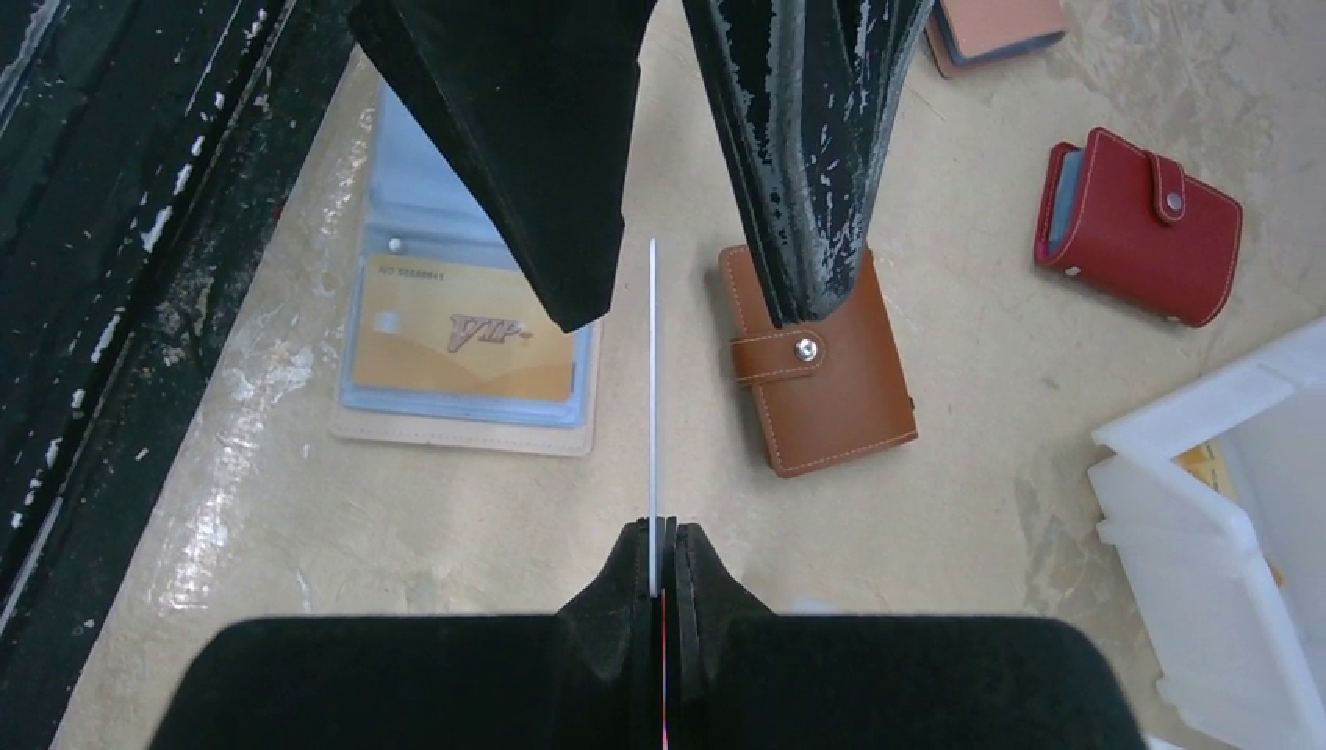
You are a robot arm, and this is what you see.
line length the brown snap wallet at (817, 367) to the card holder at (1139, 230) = 19.9 centimeters.
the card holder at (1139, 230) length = 11.2 centimeters.
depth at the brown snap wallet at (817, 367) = 29.6 centimeters.
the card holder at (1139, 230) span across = 7.7 centimeters.
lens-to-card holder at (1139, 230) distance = 34.8 centimeters.
